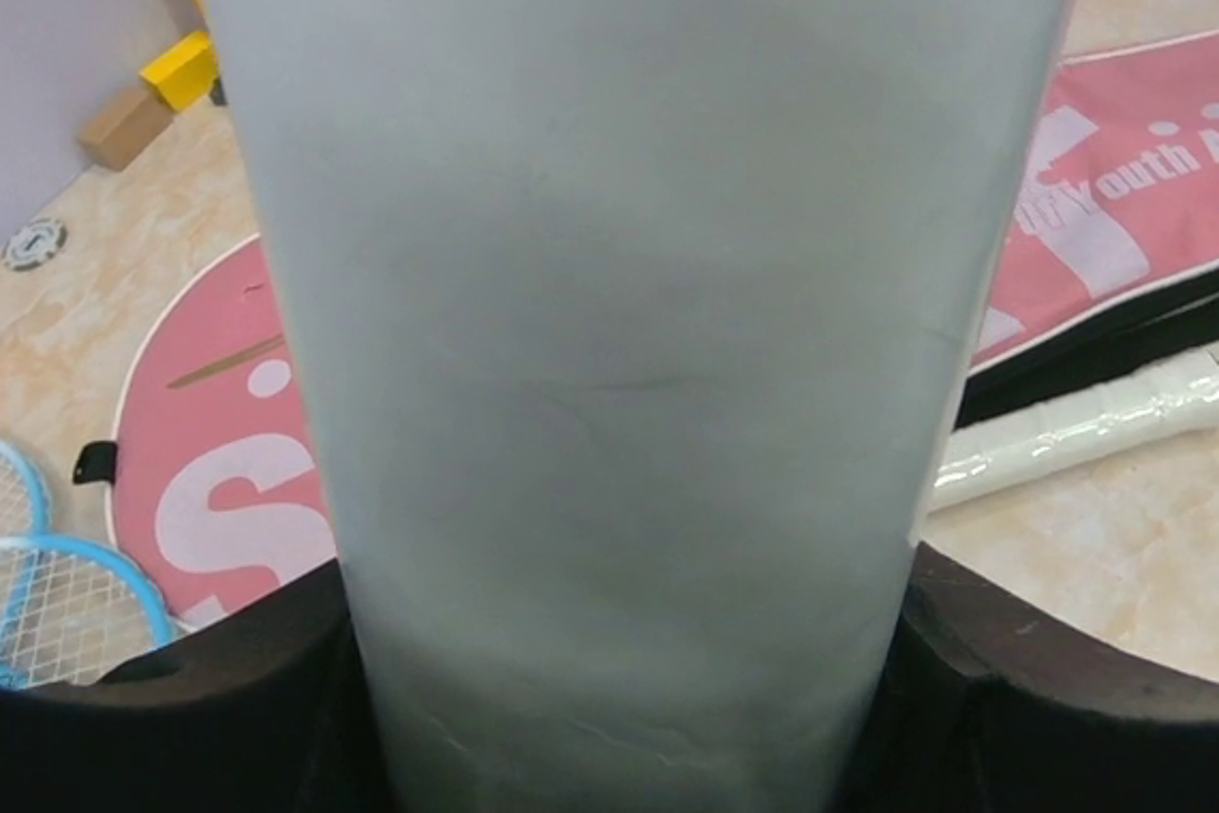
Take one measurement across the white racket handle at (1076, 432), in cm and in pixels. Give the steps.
Actual span ≈ 2.6 cm
Endpoints: (1065, 396), (1085, 462)
Apparent span = sqrt((1085 - 1065)^2 + (462 - 396)^2) = 69 px
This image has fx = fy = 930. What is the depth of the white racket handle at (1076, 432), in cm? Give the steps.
Depth = focal length * actual span / apparent span = 930 * 2.6 / 69 = 35.0 cm
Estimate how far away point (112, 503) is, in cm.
41.1
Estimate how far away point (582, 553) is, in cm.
6.7
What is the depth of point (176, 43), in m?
0.623
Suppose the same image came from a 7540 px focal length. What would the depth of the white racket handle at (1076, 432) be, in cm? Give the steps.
Depth = focal length * actual span / apparent span = 7540 * 2.6 / 69 = 284.1 cm
